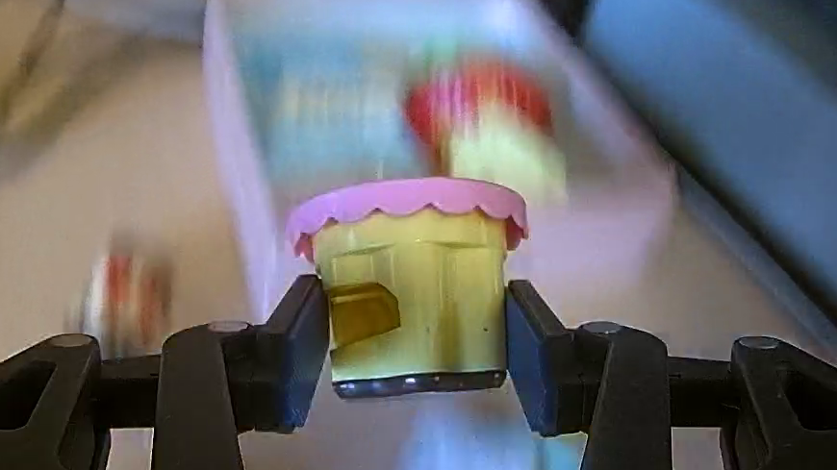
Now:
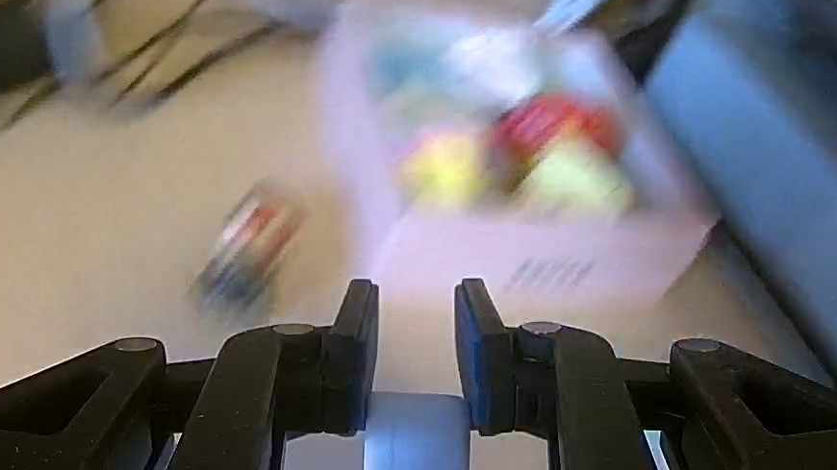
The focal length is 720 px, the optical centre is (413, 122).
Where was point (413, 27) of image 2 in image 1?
[289, 10]
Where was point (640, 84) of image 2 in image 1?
[571, 29]
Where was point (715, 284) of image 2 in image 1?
[706, 247]
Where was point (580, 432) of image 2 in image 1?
on the gripper
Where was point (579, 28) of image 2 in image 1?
out of view
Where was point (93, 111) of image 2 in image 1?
out of view
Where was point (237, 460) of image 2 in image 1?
on the gripper
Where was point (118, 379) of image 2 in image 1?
on the gripper
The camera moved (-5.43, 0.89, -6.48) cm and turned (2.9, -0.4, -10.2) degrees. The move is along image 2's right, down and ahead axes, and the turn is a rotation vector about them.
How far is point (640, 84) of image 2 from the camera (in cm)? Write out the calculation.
Match in image 1: (571, 29)
Lens distortion: too large to triangulate
Estimated depth ≈ 54.3 cm
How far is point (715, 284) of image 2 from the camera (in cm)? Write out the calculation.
Match in image 1: (706, 247)
Lens distortion: too large to triangulate
Estimated depth ≈ 46.2 cm
